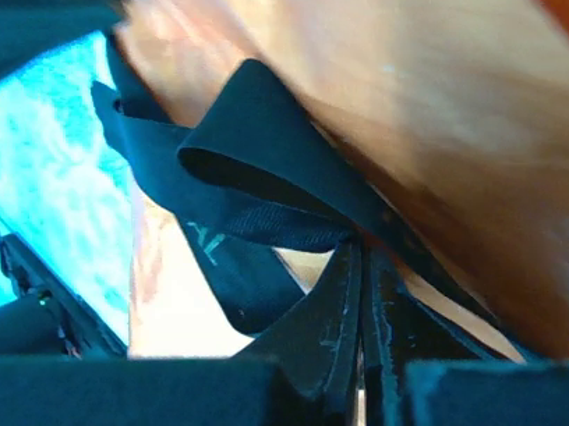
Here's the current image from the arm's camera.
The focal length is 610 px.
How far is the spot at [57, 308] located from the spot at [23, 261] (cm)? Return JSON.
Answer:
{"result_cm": 7.0}
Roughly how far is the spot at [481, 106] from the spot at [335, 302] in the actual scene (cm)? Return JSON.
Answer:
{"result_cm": 4.6}
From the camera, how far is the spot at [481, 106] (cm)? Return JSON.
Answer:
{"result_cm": 10.9}
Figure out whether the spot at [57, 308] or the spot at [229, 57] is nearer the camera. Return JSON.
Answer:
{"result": "spot at [229, 57]"}
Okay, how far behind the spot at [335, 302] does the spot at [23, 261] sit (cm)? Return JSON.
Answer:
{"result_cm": 46.8}
